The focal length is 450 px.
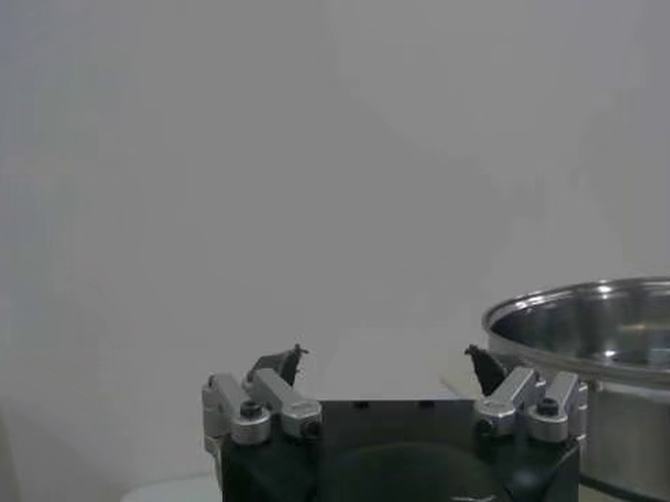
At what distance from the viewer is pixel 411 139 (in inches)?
23.39

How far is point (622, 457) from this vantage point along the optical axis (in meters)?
0.228

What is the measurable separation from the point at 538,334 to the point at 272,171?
37.8 cm

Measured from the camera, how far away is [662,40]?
0.581 metres

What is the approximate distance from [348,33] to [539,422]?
21.70 inches

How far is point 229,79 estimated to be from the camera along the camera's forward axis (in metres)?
0.581

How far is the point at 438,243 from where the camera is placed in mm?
611

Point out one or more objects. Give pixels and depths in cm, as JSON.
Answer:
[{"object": "steamer", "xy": [661, 341], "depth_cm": 39.9}]

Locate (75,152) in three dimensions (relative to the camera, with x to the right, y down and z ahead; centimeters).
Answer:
(-32.7, -12.5, 58.5)

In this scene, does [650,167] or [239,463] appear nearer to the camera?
[239,463]

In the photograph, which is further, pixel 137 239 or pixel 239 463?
pixel 137 239

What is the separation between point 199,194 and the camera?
59.5cm

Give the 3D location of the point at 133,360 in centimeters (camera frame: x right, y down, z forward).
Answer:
(-27.1, 14.8, 61.8)

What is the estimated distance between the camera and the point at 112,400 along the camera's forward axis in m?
0.624

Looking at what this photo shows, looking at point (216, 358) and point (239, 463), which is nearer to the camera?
point (239, 463)

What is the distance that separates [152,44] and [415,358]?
53.7 centimetres

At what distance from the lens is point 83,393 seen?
62.1 cm

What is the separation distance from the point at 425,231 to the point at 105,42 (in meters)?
0.470
